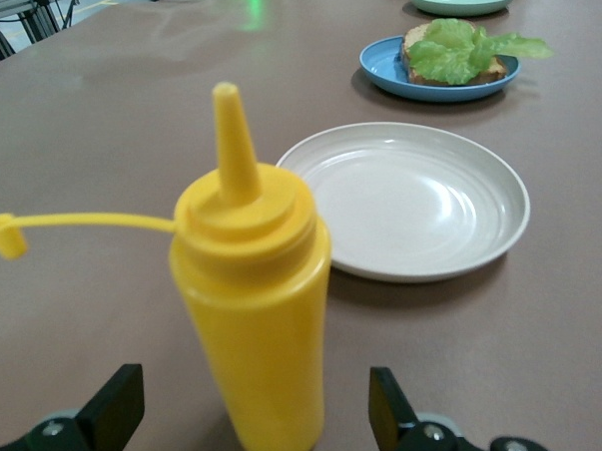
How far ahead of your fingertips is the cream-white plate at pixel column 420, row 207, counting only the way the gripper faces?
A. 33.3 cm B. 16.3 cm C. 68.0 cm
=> B. 16.3 cm
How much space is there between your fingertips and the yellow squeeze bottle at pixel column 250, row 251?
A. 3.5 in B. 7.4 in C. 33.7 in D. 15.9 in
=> A. 3.5 in
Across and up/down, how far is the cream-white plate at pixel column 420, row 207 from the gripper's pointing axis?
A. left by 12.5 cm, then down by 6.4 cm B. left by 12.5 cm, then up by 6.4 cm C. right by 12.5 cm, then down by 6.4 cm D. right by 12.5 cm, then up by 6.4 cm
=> D. right by 12.5 cm, then up by 6.4 cm
